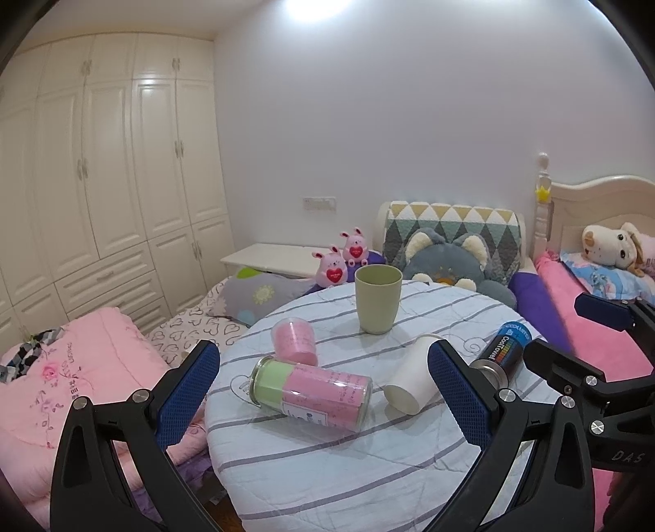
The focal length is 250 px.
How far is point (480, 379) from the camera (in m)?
0.07
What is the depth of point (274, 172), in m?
1.68
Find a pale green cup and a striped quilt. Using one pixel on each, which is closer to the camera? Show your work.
Pale green cup: at (373, 307), depth ~ 39.5 cm
Striped quilt: at (290, 475), depth ~ 19.4 cm
Comparison: 19.4 < 39.5
Closer to the camera: striped quilt
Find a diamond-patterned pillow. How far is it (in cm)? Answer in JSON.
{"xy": [496, 226], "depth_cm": 92.5}
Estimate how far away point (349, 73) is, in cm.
113.2
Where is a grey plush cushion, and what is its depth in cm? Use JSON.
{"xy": [251, 294], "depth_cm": 127.3}
